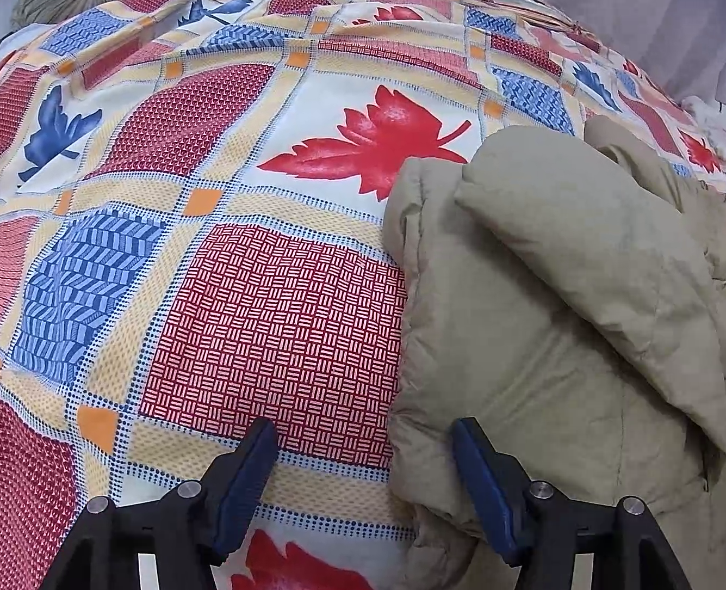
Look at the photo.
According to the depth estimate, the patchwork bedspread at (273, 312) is 13.6 cm from the camera.
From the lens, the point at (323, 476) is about 10.6 cm away.
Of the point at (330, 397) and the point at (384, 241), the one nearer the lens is the point at (330, 397).
